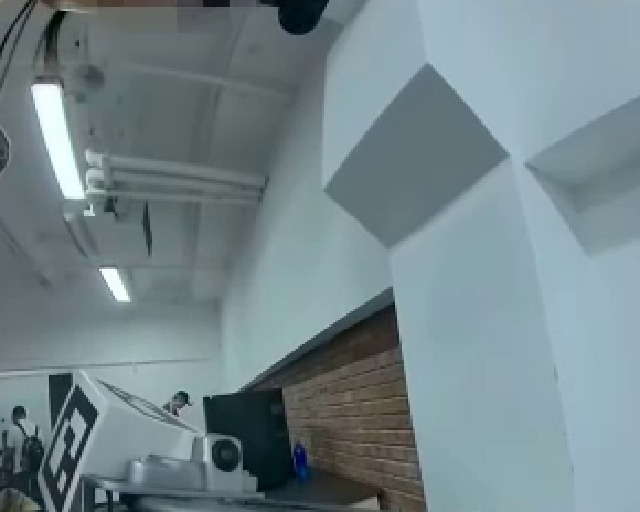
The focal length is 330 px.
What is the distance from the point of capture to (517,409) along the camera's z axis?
40.3 cm

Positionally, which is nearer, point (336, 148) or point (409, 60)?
point (409, 60)

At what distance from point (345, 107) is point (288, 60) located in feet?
5.08

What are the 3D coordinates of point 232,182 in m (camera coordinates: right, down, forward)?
(-0.642, -0.539, 2.698)

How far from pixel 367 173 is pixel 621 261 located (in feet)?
1.73

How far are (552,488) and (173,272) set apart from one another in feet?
15.11

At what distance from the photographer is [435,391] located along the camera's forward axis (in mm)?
596

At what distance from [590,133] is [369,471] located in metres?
1.40

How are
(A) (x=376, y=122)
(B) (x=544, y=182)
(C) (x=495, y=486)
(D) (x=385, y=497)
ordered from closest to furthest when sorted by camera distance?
(C) (x=495, y=486) < (B) (x=544, y=182) < (A) (x=376, y=122) < (D) (x=385, y=497)

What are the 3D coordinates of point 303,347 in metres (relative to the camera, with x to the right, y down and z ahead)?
(-0.095, 0.438, 1.684)

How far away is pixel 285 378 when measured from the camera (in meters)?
2.35

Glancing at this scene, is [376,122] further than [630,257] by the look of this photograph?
Yes

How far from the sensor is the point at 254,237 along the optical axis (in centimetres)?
286.5

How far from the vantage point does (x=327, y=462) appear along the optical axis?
165.3 cm

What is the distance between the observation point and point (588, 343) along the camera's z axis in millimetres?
403

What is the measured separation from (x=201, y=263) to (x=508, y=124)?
4.12 meters

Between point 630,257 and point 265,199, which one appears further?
point 265,199

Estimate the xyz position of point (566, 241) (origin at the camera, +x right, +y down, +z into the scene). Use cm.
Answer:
(40.8, -4.7, 48.1)

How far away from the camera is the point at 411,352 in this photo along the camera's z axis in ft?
2.27

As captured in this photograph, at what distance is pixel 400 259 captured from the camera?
0.78 meters

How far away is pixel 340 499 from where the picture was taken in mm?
1139

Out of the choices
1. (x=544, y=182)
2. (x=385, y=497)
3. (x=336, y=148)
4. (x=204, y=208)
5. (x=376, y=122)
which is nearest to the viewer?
(x=544, y=182)

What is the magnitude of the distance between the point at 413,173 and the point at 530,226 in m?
0.26
